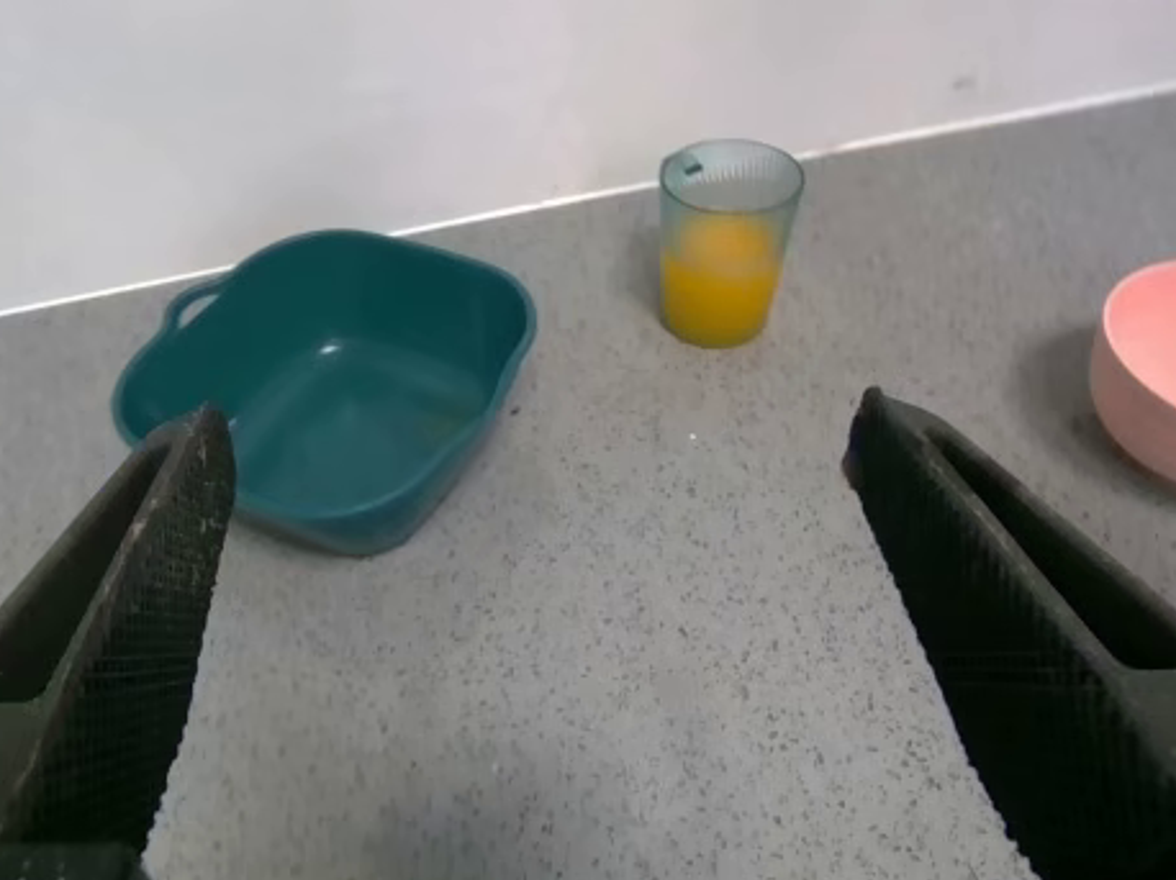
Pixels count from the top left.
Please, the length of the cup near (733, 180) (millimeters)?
I make the cup near (733, 180) about 130 mm.
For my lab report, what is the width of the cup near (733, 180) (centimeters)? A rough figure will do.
I'd estimate 7 cm.
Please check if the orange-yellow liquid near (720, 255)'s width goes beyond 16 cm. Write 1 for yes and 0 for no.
0
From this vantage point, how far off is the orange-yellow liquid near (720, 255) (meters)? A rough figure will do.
Estimated at 0.50 m.
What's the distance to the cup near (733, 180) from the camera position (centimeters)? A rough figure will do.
53 cm, roughly.
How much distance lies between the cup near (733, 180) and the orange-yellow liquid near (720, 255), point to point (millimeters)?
Roughly 68 mm.
